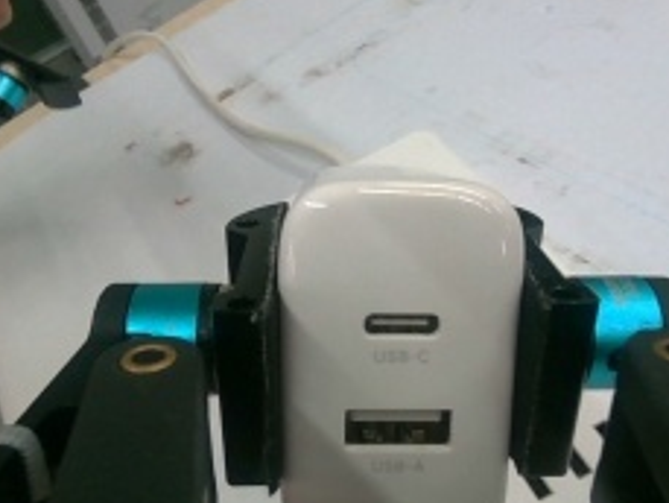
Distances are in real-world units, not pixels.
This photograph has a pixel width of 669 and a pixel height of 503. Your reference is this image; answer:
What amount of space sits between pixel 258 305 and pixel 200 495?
1.24 inches

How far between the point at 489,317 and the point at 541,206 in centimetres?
23.9

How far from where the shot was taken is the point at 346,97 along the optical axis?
42.9cm

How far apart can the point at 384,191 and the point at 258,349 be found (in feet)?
0.089

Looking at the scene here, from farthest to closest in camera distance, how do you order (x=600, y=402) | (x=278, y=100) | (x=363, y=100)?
(x=278, y=100), (x=363, y=100), (x=600, y=402)

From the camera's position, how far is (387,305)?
89 mm

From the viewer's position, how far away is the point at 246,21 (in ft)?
1.825

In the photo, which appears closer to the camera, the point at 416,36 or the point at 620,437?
the point at 620,437

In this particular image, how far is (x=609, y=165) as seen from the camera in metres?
0.317

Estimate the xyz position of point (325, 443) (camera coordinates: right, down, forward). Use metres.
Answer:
(-0.001, 0.028, 0.093)

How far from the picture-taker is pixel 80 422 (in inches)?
2.49

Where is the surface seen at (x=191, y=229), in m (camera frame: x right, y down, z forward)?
(-0.086, -0.013, 0.383)

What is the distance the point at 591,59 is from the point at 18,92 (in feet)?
1.004

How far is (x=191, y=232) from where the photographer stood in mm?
382

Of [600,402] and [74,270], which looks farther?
[74,270]

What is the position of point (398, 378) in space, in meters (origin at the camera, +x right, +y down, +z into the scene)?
(0.009, 0.018, 0.090)

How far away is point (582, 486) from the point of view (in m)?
0.189

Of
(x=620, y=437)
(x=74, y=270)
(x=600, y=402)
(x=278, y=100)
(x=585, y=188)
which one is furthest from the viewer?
(x=278, y=100)

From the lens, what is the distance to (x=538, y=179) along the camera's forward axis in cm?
32.4

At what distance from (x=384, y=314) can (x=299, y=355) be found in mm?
13

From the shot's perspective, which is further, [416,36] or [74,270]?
[416,36]

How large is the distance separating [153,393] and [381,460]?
40 mm

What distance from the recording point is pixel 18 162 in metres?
0.513
